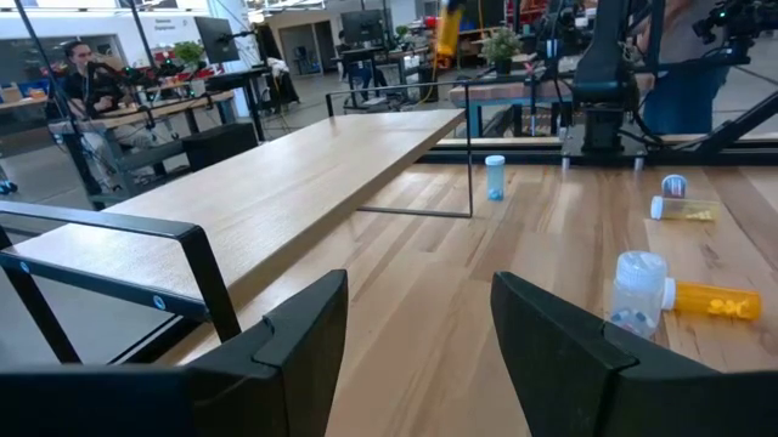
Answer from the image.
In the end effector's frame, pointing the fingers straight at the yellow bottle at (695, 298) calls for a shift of 23.6 cm to the right and 11.1 cm down.
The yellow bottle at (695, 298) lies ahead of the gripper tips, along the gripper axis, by 18.0 cm.
